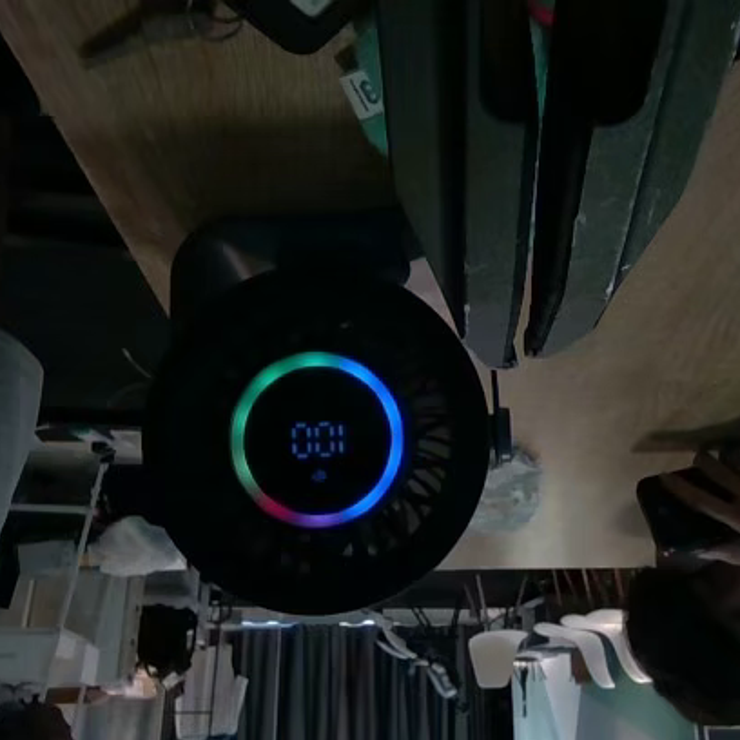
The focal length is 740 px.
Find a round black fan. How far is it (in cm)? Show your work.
Pixel: (320, 430)
Edge pixels: (145, 426), (487, 462)
Span in the image = sqrt((487 - 145)^2 + (462 - 426)^2) = 344 px
Real span ≈ 12.3 cm
Depth = focal length * real span / span in the image = 740 * 12.3 / 344 = 26.5 cm
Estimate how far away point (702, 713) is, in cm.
78.3
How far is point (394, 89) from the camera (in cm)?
6.7
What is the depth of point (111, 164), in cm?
29.0
